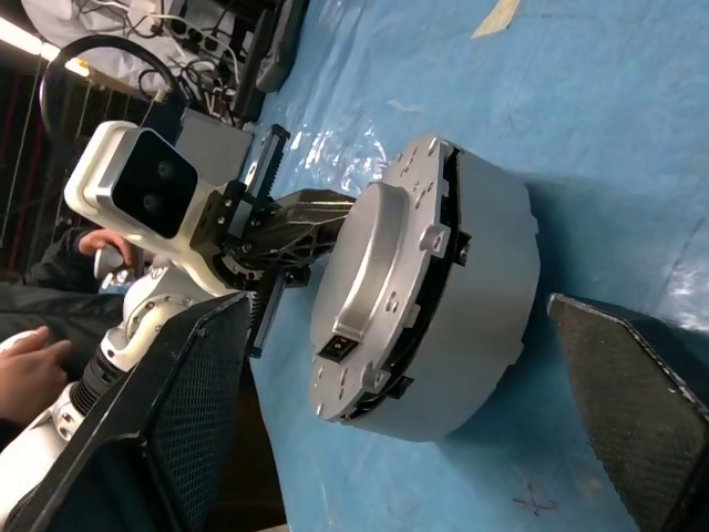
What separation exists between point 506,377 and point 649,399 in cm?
5.7

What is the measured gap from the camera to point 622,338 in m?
0.075

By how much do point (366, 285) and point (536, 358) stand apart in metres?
0.052

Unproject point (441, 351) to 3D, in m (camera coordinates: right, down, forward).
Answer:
(0.020, 0.019, 0.098)

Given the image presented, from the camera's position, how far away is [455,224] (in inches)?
4.05

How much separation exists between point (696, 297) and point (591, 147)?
5.1 centimetres

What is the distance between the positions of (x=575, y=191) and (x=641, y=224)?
0.023 m

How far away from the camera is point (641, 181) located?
10.7 cm

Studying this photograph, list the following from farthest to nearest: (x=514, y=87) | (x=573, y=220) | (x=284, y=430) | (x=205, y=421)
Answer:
1. (x=284, y=430)
2. (x=514, y=87)
3. (x=573, y=220)
4. (x=205, y=421)

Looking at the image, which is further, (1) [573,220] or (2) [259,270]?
(2) [259,270]

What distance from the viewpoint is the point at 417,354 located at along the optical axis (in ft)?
0.319

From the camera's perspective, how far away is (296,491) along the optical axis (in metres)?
0.232

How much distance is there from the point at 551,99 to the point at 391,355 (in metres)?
0.102

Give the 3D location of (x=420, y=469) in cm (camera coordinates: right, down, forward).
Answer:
(2.3, 6.9, 14.7)

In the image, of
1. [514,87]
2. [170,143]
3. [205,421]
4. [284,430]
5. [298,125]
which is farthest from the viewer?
[298,125]

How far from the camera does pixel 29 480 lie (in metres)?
0.278

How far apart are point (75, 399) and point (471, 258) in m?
0.306

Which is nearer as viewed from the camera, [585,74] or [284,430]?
[585,74]

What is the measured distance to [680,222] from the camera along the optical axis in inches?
3.81

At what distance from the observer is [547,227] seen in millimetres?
128

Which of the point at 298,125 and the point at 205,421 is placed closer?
the point at 205,421

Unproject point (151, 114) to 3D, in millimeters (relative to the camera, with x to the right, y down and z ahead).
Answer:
(-97, -74, 207)

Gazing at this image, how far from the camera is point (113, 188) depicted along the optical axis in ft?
0.594
